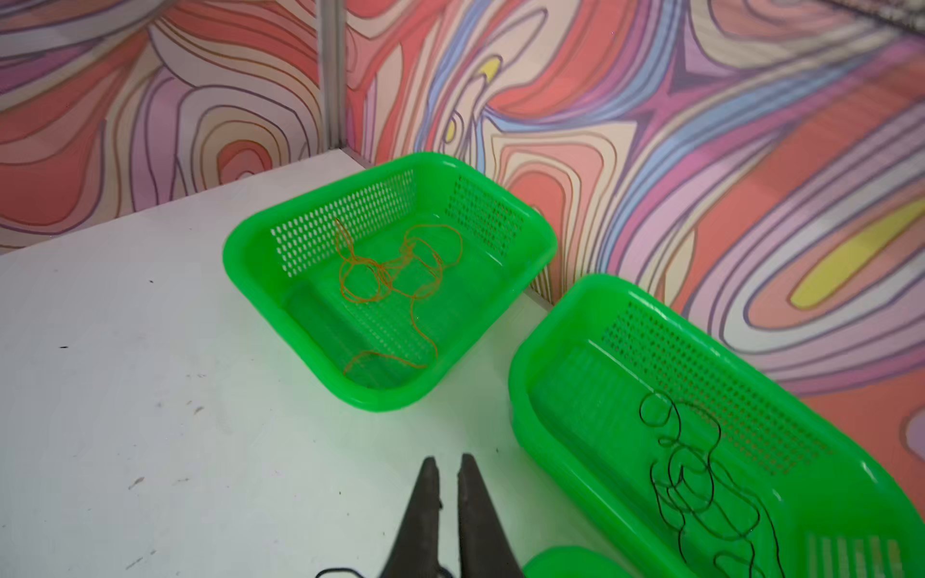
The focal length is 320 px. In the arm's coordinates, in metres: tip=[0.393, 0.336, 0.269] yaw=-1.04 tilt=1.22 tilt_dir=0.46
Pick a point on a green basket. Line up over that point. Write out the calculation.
Green basket: pixel (284, 261)
Where the gripper would land: (376, 563)
Error right in the picture: about -0.154 m
Error up in the picture: about 0.270 m
Picture right, in the arm's axes = (cos(yaw), sin(yaw)) = (cos(-1.04), sin(-1.04)) = (0.506, -0.862)
Picture up, in the arm's axes = (-sin(yaw), cos(yaw)) = (0.862, 0.506)
Move = error right * picture right + error up * picture up = -0.154 * (0.506, -0.862) + 0.270 * (0.862, 0.506) = (0.155, 0.269) m
New position = tip + move = (0.393, 0.336) + (0.155, 0.269) = (0.548, 0.605) m
Length of the move = sqrt(0.155^2 + 0.269^2) = 0.310 m
Lined up before the move (within 0.02 m)? 0.310 >= 0.02, so no
